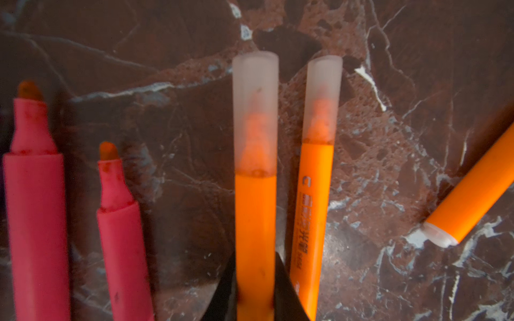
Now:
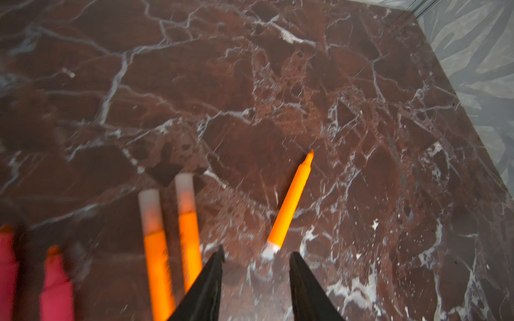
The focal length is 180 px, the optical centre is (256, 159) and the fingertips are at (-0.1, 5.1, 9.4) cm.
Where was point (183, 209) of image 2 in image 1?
[317, 133]
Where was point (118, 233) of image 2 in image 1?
[203, 146]
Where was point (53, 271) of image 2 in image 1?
[112, 184]
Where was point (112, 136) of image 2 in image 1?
out of view
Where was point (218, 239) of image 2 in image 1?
[351, 198]
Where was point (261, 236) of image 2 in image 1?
[416, 212]
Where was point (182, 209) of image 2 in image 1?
[314, 133]
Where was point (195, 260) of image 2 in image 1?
[320, 225]
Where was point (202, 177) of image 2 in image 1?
[351, 79]
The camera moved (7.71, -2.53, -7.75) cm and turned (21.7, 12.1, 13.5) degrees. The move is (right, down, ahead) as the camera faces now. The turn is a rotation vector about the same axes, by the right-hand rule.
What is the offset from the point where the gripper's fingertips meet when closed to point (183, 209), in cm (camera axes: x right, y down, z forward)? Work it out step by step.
In image 1: (317, 133)
Lens distortion: small
Corrected for the turn = (317, 133) rotated by (-21.7, -12.1, -13.5) degrees = (278, 193)
Parallax in x = 278 - 183 = 95 px
Pixels from centre = 278 - 256 = 22 px
Depth = (focal length * move right - pixels from centre * move ahead) / parallax = (180 * 7.71 - 22 * (-7.75)) / 95 = (1387.8 - (-170.5)) / 95 = 1558.3 / 95 = 16.4 cm
Right of the camera: about -6.6 cm
Down from the camera: about 4.2 cm
Offset = (right, down, depth) - fingertips = (-6.6, 4.2, 16.4) - (-0.1, 5.1, 9.4) = (-6.5, -0.9, 7.0) cm
If I closed now, would that point be between the fingertips? no
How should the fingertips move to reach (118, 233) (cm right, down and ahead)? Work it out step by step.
In image 1: (203, 146)
Lens distortion: small
Corrected for the turn = (203, 146) rotated by (-21.7, -12.1, -13.5) degrees = (160, 238)
Parallax in x = 160 - 118 = 42 px
Pixels from centre = 160 - 256 = -96 px
Depth = (focal length * move right - pixels from centre * move ahead) / parallax = (180 * 7.71 - (-96) * (-7.75)) / 42 = (1387.8 - 744) / 42 = 643.8 / 42 = 15.3 cm
Right of the camera: about -11.6 cm
Down from the camera: about 5.9 cm
Offset = (right, down, depth) - fingertips = (-11.6, 5.9, 15.3) - (-0.1, 5.1, 9.4) = (-11.5, 0.8, 5.9) cm
If I closed now, would that point be between the fingertips? no
